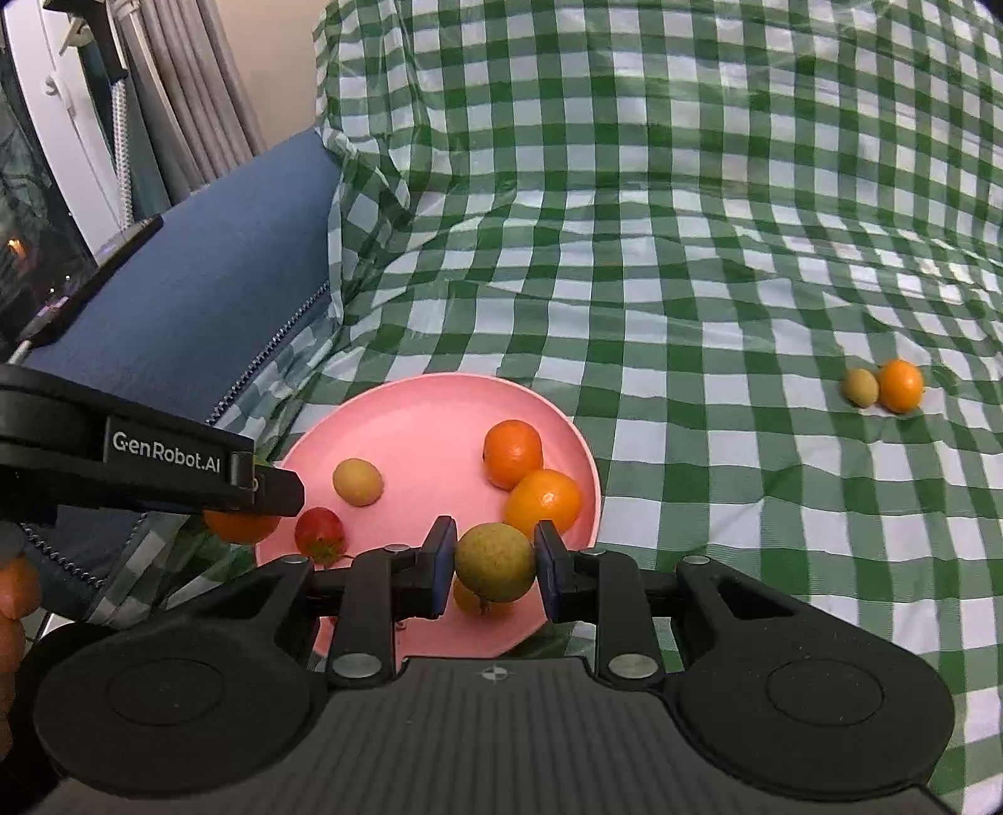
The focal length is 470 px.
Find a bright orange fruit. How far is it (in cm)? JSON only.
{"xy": [545, 496], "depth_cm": 23.0}
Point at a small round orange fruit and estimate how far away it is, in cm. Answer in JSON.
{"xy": [513, 448], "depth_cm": 25.2}
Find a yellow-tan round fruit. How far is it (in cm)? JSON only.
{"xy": [496, 562], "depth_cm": 12.1}
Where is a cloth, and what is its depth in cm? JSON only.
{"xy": [666, 216], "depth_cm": 44.3}
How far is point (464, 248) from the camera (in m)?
0.470
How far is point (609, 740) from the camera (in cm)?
4.3
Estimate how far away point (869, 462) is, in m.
0.230
